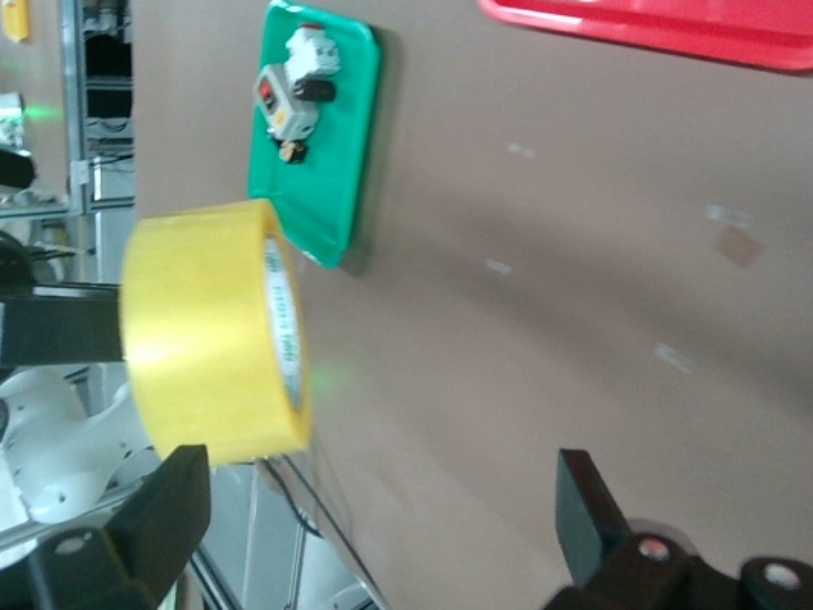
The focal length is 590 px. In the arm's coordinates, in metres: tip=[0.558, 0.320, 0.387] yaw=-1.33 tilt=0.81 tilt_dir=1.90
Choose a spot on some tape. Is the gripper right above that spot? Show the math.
Tape: pixel (211, 330)
Spot straight below the gripper: (795, 256)
Error right in the picture ≈ -0.082 m
Error up in the picture ≈ 0.022 m, after correcting for the viewing angle (in raw pixels, the point is below the landing spot)
Picture right, in the arm's axes = (cos(yaw), sin(yaw)) = (cos(-1.33), sin(-1.33)) = (0.238, -0.971)
Picture up, in the arm's axes = (-sin(yaw), cos(yaw)) = (0.971, 0.238)
Move = error right × picture right + error up × picture up = -0.082 × (0.238, -0.971) + 0.022 × (0.971, 0.238) = (0.002, 0.085) m
New position = tip + move = (0.558, 0.320) + (0.002, 0.085) = (0.560, 0.405) m
Length of the move = √(0.002² + 0.085²) = 0.085 m
Lined up (within 0.02 m)? 0.085 ≥ 0.02, so no
